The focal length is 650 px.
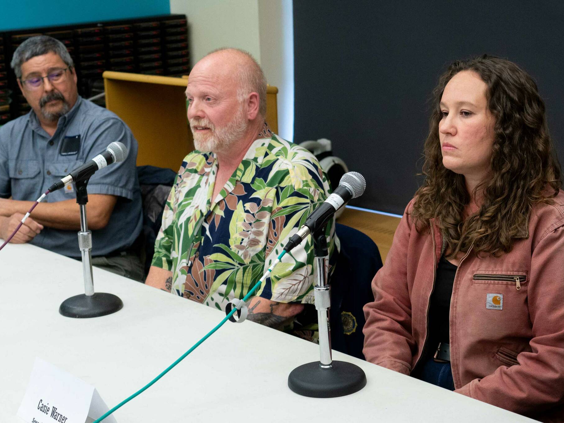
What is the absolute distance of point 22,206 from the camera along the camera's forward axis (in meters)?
2.26

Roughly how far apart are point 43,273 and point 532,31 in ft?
7.61

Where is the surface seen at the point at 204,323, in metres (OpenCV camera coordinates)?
(-0.18, 0.26, 1.49)

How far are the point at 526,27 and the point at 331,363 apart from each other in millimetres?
2294

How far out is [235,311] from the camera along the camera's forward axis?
1.10 m

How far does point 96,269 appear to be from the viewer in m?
1.88

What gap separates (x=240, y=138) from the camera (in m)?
1.87

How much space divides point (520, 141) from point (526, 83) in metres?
0.12

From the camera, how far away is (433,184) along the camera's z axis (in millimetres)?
1527

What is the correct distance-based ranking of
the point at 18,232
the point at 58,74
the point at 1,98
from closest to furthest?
the point at 18,232
the point at 58,74
the point at 1,98

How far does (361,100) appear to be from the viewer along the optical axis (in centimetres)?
363

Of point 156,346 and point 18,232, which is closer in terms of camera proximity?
point 156,346

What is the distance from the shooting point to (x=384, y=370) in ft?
4.11

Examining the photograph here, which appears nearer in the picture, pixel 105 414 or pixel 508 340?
pixel 105 414

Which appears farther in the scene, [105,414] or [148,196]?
[148,196]

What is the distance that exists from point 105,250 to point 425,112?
1.84 m

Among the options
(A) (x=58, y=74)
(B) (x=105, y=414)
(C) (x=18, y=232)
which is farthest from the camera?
(A) (x=58, y=74)

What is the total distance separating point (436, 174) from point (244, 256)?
1.83ft

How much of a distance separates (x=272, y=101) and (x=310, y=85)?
1570 mm

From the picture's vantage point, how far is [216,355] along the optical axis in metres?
1.34

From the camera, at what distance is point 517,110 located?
135 cm

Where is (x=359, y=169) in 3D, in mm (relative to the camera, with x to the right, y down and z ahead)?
(446, -243, 3752)

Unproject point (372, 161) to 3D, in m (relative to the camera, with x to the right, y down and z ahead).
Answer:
(0.51, -0.28, 3.67)
